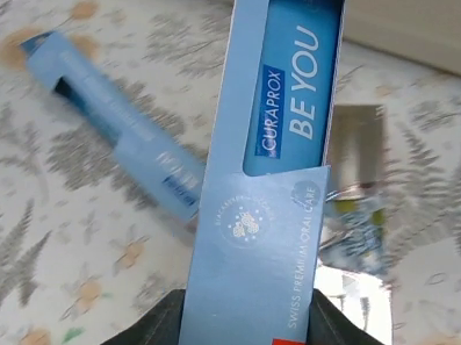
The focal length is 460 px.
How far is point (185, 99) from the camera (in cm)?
31.6
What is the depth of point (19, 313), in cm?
27.8
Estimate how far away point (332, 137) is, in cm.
25.2
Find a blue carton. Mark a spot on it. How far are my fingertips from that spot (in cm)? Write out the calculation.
Where the fingertips would meet: pixel (244, 300), depth ~ 14.9 cm
Blue carton: pixel (250, 288), depth ~ 12.9 cm
Forward = object depth - fingertip depth = 12.9 - 14.9 = -2.0 cm
Right of the fingertips ~ 0.2 cm
Down from the fingertips ~ -0.6 cm
Straight-line distance = sqrt(forward**2 + right**2 + down**2) = sqrt((-2.0)**2 + 0.2**2 + (-0.6)**2) = 2.1 cm
